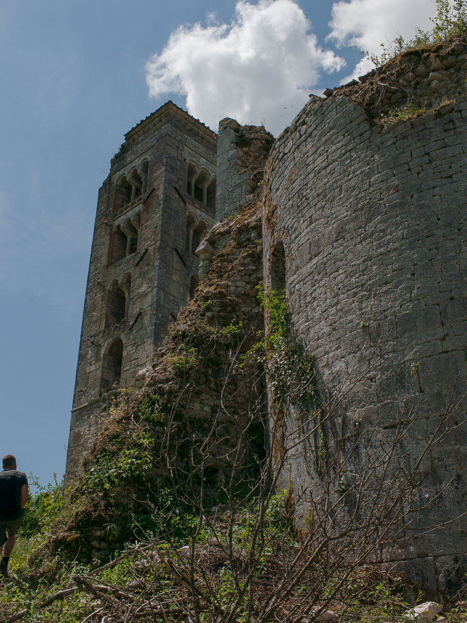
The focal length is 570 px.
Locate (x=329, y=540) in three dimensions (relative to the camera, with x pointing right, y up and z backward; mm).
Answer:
(528, -1259, -3129)

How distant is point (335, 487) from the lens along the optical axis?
4.98m

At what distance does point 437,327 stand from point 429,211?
1152mm

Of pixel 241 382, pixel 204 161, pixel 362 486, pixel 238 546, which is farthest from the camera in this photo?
pixel 204 161

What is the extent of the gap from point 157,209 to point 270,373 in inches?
792

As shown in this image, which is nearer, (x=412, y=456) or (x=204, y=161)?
(x=412, y=456)

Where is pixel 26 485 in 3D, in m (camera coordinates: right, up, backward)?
(-2.08, -1.75, -5.70)

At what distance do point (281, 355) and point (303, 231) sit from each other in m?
1.46

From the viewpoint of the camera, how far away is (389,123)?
5.88 metres

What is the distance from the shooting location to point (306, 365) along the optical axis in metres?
5.81

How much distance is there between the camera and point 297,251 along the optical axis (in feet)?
21.6

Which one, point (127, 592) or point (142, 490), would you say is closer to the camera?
point (127, 592)

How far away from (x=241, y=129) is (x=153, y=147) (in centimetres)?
1735

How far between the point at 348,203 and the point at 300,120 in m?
1.77

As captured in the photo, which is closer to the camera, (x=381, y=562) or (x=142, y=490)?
(x=381, y=562)

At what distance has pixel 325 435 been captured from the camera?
535 cm

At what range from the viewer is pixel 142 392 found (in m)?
7.57

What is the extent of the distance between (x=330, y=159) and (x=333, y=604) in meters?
4.56

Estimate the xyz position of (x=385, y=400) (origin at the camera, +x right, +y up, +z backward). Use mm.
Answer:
(1322, -776, -4929)

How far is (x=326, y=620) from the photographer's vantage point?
3.61 meters

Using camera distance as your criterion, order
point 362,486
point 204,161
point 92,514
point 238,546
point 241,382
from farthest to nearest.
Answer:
point 204,161, point 241,382, point 92,514, point 238,546, point 362,486

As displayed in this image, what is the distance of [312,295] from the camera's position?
20.0 feet

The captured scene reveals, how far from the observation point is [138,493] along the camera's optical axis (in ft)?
21.3
